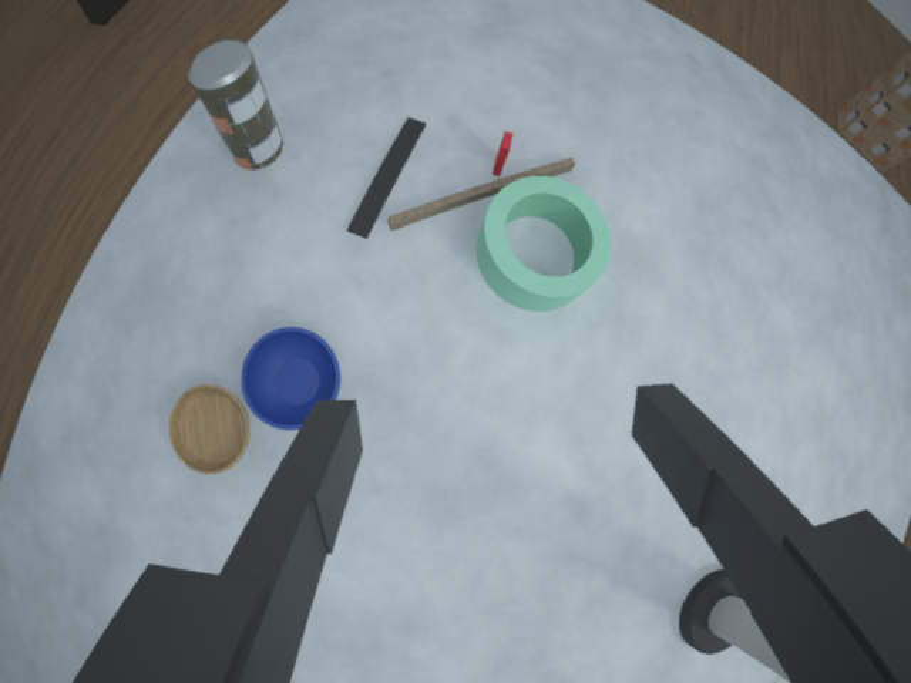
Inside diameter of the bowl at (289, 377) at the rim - 7.4 cm
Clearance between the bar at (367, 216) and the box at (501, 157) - 7.7 cm
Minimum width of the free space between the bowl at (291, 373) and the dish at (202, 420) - 0.8 cm
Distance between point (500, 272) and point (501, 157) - 11.5 cm
